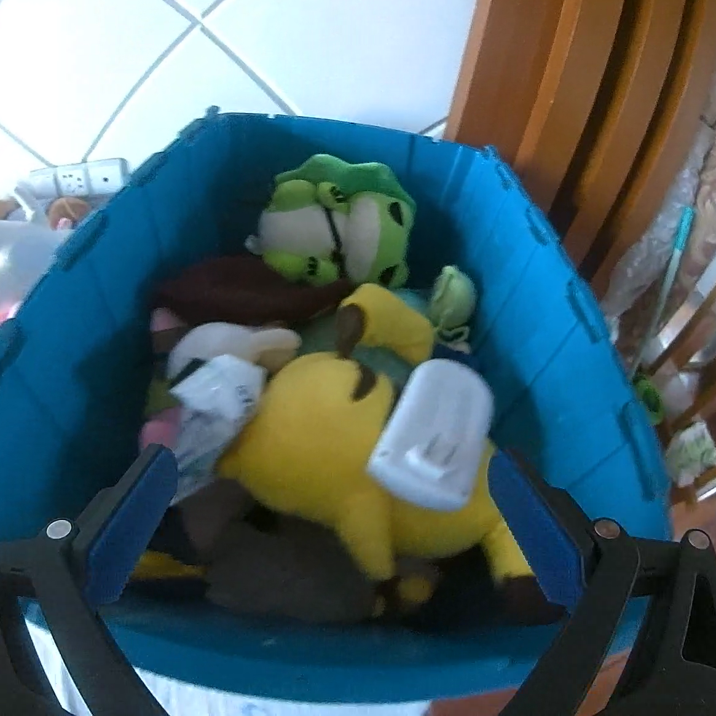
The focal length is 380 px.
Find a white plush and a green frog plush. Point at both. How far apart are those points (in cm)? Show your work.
White plush: at (18, 251), depth ~ 41.9 cm
Green frog plush: at (335, 217), depth ~ 47.6 cm
Offset in the image plane ~ 48.4 cm
Depth offset = 47.6 - 41.9 = 5.7 cm
Total distance = sqrt(offset in the image plane**2 + depth offset**2) = sqrt(48.4**2 + 5.7**2) = 48.7 cm
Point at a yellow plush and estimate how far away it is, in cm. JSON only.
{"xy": [302, 456], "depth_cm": 22.4}
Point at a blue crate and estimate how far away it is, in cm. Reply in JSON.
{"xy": [49, 428], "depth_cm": 18.9}
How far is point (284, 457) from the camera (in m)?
0.223
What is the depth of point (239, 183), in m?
0.511
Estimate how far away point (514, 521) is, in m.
0.089
